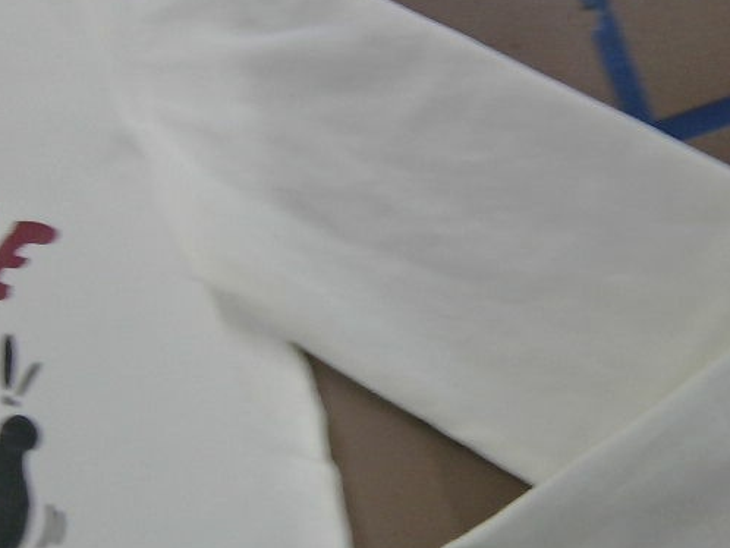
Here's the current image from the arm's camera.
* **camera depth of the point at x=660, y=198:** 24.0 centimetres
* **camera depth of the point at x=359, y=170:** 27.9 centimetres
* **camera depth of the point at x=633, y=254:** 24.3 centimetres
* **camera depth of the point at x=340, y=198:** 28.1 centimetres
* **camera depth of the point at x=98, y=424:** 31.9 centimetres
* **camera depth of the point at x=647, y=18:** 24.5 centimetres
